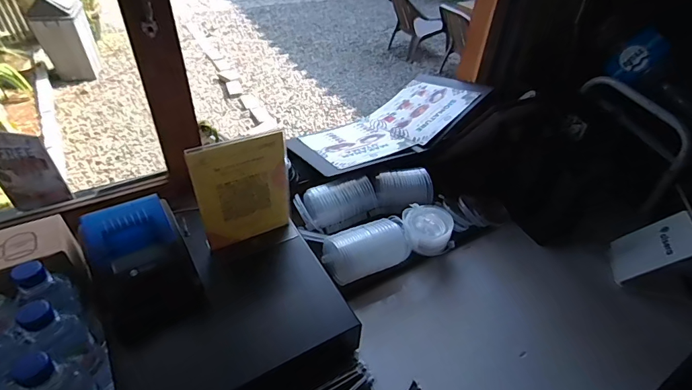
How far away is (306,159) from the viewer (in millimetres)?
960

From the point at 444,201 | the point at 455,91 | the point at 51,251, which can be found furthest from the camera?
the point at 455,91

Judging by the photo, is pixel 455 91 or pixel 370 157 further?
pixel 455 91

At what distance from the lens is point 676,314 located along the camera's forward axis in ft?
2.541

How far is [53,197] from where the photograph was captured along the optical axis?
0.797 m

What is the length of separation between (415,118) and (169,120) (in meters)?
0.589

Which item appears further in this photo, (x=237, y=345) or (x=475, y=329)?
(x=475, y=329)

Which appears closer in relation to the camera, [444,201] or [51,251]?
[51,251]

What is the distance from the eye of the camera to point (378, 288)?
79.1cm

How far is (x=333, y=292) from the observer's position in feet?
2.177

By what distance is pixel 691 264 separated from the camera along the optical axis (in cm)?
76.1

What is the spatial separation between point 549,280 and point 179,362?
71.7cm

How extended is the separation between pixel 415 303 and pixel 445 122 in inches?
18.20

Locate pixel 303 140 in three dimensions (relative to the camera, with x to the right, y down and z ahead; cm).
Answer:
(-11.3, -14.6, 110.2)

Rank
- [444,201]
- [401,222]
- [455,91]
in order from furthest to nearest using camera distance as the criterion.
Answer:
1. [455,91]
2. [444,201]
3. [401,222]

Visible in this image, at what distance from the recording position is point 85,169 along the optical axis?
98.17 inches

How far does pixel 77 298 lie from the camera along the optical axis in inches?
22.10

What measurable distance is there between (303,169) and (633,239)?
0.735m

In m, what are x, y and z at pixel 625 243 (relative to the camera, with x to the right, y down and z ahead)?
(0.596, 0.104, 0.821)

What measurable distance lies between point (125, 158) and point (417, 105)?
2203 millimetres

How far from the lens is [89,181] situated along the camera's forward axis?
2413 mm

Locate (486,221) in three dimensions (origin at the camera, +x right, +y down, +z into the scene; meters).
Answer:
(0.315, 0.060, 0.884)

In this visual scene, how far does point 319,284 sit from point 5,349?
39.7cm
